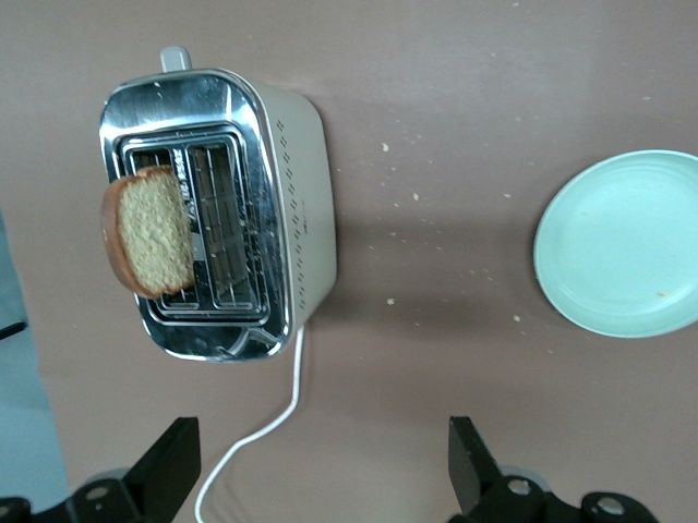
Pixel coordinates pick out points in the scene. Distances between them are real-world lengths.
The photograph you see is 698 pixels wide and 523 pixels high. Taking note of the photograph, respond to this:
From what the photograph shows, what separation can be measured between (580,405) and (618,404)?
0.138 feet

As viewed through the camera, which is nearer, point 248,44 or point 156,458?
point 156,458

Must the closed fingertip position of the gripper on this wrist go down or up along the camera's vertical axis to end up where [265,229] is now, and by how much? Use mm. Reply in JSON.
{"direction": "up", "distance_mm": 92}

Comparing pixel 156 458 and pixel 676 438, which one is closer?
pixel 156 458

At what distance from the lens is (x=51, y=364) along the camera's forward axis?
26.67 inches

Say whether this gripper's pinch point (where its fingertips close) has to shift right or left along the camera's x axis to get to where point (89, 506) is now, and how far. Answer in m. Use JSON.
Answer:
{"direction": "left", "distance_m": 0.051}

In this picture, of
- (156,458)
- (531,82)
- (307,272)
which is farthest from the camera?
(531,82)

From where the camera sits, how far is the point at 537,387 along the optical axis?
1.700ft

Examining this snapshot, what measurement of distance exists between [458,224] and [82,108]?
1.631 ft

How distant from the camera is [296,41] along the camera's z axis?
0.464 meters

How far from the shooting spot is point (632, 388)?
495mm

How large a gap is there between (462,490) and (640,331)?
1.419 feet

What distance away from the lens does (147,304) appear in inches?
14.92

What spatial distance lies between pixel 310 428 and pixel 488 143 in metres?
0.447

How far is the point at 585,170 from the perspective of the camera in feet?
1.448

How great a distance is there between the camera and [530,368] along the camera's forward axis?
0.513 metres

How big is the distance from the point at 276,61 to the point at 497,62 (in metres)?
0.240

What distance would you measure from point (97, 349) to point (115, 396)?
0.083 metres

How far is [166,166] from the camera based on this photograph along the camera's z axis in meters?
0.355

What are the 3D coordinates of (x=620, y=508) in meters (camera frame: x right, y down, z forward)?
(0.059, 0.053, 0.092)

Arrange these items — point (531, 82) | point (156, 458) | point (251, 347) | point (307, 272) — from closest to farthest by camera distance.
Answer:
point (156, 458) < point (251, 347) < point (307, 272) < point (531, 82)

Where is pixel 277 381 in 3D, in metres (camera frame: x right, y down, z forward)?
(-0.106, 0.163, 0.595)

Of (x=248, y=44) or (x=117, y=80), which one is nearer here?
(x=248, y=44)

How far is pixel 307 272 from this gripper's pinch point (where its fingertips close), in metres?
0.244

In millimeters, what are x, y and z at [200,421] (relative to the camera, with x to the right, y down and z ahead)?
(-233, 237, 643)

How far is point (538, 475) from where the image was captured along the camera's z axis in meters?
0.549

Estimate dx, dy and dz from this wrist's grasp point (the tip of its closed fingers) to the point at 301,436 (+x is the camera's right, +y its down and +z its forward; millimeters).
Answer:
(-64, 185, 448)
